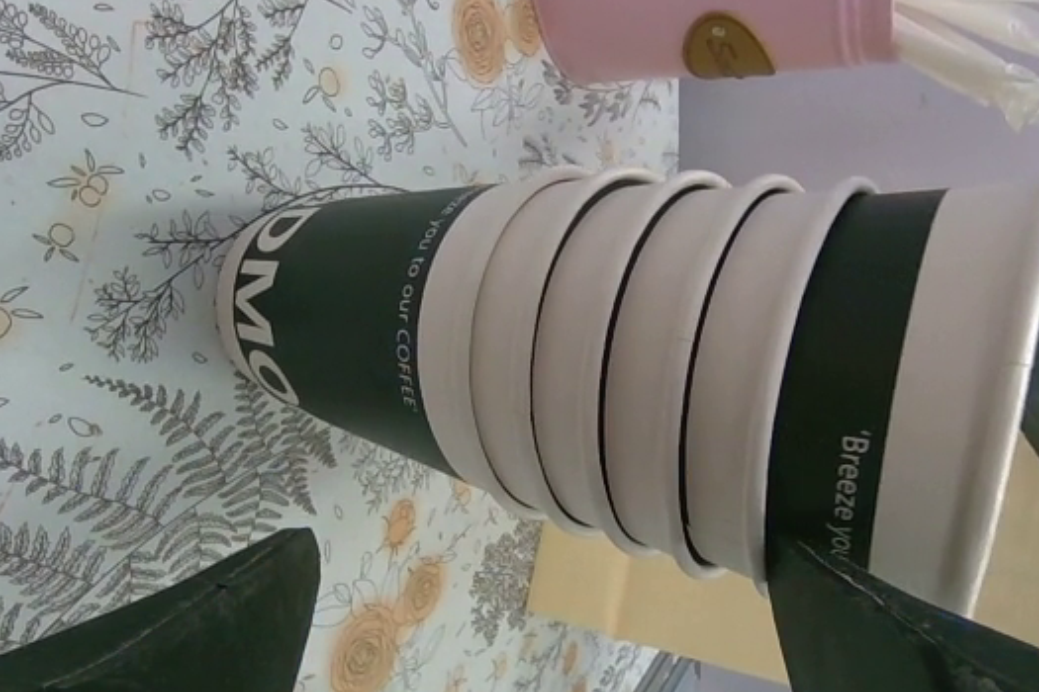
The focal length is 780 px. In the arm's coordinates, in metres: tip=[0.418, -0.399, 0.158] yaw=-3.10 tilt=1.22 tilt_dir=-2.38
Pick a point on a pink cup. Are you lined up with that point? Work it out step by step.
Pink cup: pixel (725, 18)
Going straight down, the gripper lands at: (99, 478)
Gap right in the picture ≈ 0.226 m
Gap up in the picture ≈ 0.164 m
Picture right, in the arm's axes = (cos(yaw), sin(yaw)) = (cos(-3.10), sin(-3.10)) = (-0.999, -0.042)
Picture up, in the arm's axes = (-sin(yaw), cos(yaw)) = (0.042, -0.999)
Move = gap right × picture right + gap up × picture up = 0.226 × (-0.999, -0.042) + 0.164 × (0.042, -0.999) = (-0.219, -0.173) m
New position = tip + move = (0.418, -0.399) + (-0.219, -0.173) = (0.199, -0.572) m
Distance to move = √((-0.219)² + (-0.173)²) = 0.279 m
Lined up (within 0.02 m)? 0.279 ≥ 0.02, so no
